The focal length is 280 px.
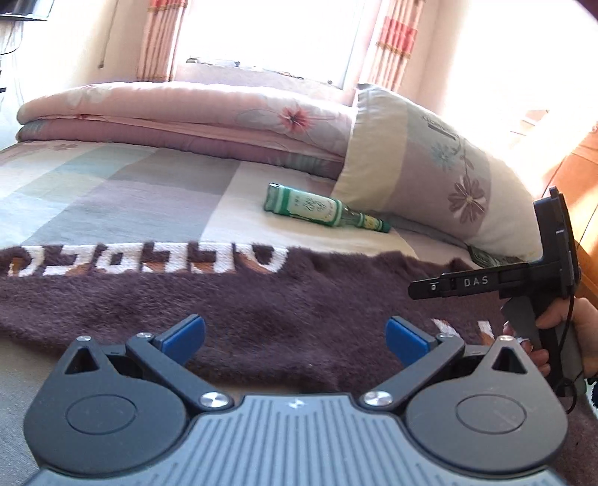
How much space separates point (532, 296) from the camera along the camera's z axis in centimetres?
17.2

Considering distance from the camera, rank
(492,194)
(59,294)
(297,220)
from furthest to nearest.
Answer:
1. (492,194)
2. (297,220)
3. (59,294)

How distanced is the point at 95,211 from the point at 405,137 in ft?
1.886

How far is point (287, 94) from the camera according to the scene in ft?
2.124

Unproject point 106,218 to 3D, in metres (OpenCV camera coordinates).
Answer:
(-0.263, -0.047, 0.320)

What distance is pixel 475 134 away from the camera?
49.30 inches

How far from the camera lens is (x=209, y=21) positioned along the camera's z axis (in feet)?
5.591

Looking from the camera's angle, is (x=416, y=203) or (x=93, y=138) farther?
(x=93, y=138)

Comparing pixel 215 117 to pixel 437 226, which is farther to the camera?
pixel 215 117

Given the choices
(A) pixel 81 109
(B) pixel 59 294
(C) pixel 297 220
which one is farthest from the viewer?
(A) pixel 81 109

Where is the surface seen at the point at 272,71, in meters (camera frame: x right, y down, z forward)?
(-0.196, -1.525, 1.985)

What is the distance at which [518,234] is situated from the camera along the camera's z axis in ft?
1.701

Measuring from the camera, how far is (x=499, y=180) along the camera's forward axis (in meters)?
0.519

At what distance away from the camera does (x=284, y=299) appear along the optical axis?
0.842 feet

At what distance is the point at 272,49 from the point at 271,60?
103 millimetres

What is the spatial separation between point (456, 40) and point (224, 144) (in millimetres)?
2205

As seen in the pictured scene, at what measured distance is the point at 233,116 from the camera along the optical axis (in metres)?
0.618

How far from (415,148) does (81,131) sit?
3.033ft

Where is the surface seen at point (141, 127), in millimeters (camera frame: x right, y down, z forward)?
(-432, -347, 633)

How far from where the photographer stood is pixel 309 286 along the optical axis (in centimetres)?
28.5

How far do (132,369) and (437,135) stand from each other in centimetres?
64.3

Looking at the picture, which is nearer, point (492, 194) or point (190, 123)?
point (492, 194)

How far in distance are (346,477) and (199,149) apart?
30.20 inches
